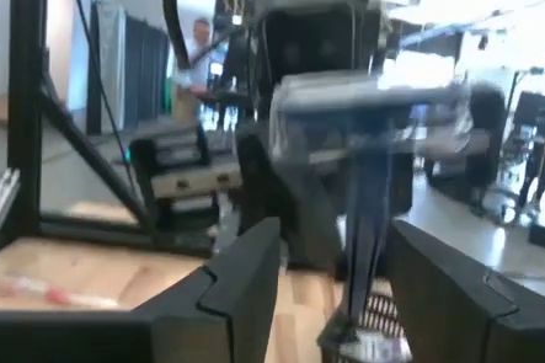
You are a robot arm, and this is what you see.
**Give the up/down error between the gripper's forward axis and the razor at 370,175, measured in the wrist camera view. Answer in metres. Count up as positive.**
0.018

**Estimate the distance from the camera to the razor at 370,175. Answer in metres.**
0.101

